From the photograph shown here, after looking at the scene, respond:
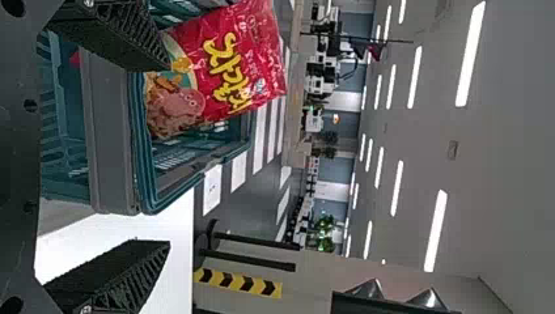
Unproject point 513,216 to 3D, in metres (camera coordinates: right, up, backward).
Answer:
(2.058, -0.531, -2.450)

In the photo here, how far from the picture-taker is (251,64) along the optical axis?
38.6cm

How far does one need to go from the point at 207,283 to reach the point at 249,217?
1855 millimetres

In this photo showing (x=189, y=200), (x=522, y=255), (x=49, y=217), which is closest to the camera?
(x=49, y=217)

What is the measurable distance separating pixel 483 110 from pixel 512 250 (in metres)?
1.535

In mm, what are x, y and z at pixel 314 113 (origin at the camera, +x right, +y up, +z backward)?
(1226, 1408, -9391)

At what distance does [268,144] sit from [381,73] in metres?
6.671

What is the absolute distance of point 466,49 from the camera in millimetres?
3625

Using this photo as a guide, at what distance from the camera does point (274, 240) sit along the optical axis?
23.175ft

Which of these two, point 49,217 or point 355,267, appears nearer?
point 49,217

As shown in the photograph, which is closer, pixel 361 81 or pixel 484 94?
pixel 484 94

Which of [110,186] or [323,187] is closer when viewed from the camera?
[110,186]

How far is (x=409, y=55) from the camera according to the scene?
21.832 ft

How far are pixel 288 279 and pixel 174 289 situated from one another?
2.145 m

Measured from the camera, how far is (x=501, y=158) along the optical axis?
2.710 metres

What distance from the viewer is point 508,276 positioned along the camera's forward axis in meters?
2.428

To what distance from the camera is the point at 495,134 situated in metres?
2.869

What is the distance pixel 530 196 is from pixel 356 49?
183.06 inches

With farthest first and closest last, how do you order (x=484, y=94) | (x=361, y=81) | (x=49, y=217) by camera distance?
(x=361, y=81), (x=484, y=94), (x=49, y=217)

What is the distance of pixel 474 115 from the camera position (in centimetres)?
332.1

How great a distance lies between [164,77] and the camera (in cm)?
34.0

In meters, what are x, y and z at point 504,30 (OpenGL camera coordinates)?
(2.372, 1.310, -2.940)

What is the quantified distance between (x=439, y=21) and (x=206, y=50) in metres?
5.880
